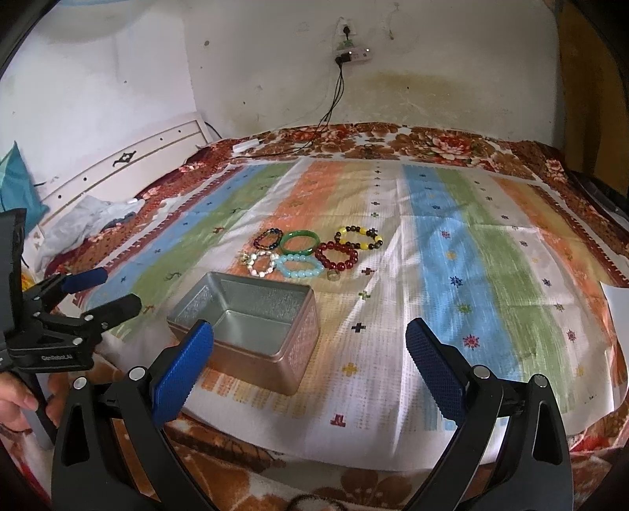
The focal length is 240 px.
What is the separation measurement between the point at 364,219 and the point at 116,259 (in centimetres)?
59.6

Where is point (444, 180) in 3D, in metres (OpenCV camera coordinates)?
(0.393, -0.231, 0.624)

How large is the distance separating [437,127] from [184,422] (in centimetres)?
127.8

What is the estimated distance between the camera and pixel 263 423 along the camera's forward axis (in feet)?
0.607

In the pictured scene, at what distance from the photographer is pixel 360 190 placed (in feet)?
1.928

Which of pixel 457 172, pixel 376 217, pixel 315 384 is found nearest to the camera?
pixel 315 384

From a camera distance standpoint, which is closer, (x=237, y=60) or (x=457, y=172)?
(x=457, y=172)

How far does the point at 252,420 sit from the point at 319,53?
130.4cm

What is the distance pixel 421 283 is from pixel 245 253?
0.297 metres

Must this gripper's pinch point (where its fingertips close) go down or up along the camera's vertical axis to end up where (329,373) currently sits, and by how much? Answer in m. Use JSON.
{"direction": "down", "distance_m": 0.079}

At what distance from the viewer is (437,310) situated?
0.275 metres

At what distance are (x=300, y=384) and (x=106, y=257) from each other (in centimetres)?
60.0

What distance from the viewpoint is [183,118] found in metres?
1.092

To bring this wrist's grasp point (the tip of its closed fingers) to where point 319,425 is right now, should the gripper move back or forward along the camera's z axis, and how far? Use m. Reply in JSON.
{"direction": "forward", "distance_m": 0.049}

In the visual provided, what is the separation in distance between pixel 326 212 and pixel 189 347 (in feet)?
1.511

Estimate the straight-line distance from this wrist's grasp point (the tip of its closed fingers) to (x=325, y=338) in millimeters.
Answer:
144

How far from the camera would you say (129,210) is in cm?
67.5

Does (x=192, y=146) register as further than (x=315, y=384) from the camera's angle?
Yes

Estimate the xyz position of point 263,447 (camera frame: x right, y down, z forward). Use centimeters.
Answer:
(-4.5, 17.0, 16.5)

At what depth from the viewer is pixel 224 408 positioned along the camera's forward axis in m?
0.198

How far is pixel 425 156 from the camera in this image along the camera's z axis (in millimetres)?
801

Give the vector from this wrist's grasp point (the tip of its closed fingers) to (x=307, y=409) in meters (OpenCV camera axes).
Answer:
(-0.007, 0.104, 0.064)

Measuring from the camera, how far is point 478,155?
2.468 ft

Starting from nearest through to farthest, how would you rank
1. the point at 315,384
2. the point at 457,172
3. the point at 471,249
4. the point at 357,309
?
the point at 315,384, the point at 357,309, the point at 471,249, the point at 457,172

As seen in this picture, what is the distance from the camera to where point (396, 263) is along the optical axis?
1.180 ft

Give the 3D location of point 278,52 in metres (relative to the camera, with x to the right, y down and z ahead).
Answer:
(-0.176, -1.030, 0.879)

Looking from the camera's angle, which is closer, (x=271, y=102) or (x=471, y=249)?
(x=471, y=249)
